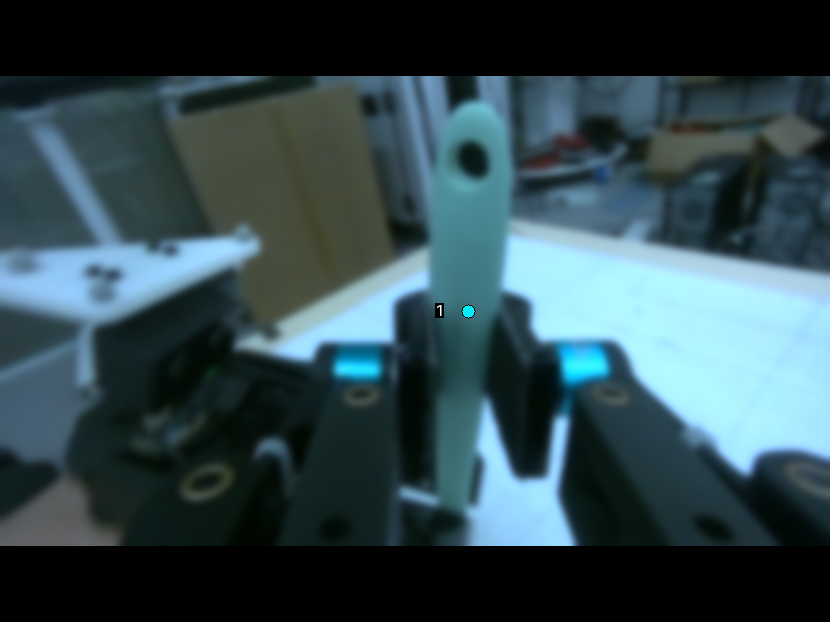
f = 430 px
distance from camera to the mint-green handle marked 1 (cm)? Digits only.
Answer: 9.7
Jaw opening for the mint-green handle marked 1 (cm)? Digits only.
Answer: 1.6
